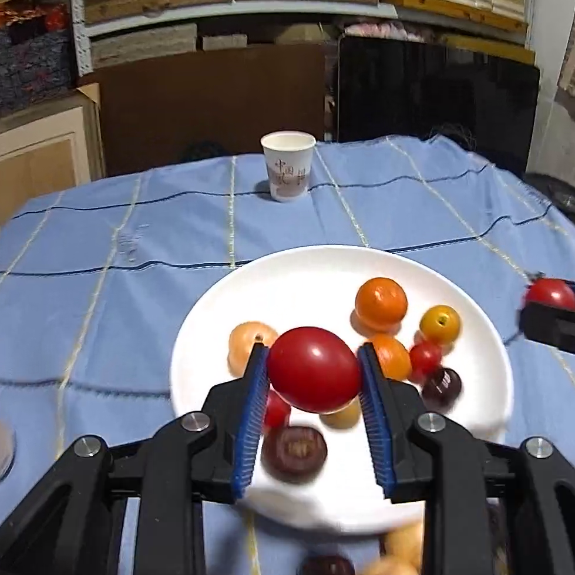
If you need the longer item, which of the red tomato seen at (315, 369) or the paper cup should you not choose? The red tomato.
If a gripper carried one of them right in front of its camera, which would leave more of the scene visible, the red tomato seen at (315, 369) or the paper cup? The red tomato.
In a NumPy image array indexed as img[row, col] with row 0 at the top, is the row index of the dark fruit seen at (294, 453) smaller than that of the paper cup? No.
